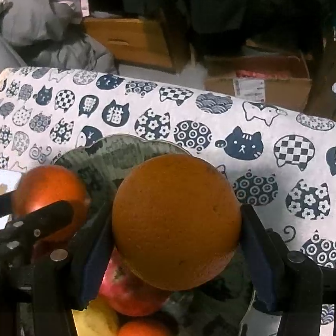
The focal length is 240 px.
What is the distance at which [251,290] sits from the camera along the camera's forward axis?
171mm

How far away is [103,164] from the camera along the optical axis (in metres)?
0.274

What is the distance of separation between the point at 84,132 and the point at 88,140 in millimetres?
14

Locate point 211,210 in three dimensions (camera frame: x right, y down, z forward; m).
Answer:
(0.016, 0.016, 0.091)

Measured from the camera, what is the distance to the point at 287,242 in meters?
0.177

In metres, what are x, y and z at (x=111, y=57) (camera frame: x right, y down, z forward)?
(-0.207, -0.390, 0.790)

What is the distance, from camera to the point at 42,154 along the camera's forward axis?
0.307 metres

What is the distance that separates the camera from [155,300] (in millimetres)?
160

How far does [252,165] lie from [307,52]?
508 millimetres

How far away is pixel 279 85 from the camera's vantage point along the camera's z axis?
1.656 feet

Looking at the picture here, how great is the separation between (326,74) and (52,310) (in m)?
0.538

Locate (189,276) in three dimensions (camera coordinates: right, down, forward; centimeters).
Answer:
(0.8, 4.4, 9.2)

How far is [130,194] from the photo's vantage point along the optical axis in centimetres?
9.9

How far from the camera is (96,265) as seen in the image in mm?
83

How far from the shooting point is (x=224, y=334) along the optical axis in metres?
0.161

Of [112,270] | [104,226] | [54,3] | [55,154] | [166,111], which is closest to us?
[104,226]

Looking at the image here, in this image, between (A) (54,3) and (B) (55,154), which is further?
(A) (54,3)

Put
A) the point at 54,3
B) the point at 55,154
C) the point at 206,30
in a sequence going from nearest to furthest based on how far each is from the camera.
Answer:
the point at 55,154
the point at 206,30
the point at 54,3

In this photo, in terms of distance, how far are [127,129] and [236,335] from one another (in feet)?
0.770

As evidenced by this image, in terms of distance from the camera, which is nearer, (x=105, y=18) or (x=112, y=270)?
(x=112, y=270)

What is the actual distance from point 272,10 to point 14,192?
20.62 inches

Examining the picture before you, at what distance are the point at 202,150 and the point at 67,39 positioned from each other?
696 mm

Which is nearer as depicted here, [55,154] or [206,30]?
[55,154]
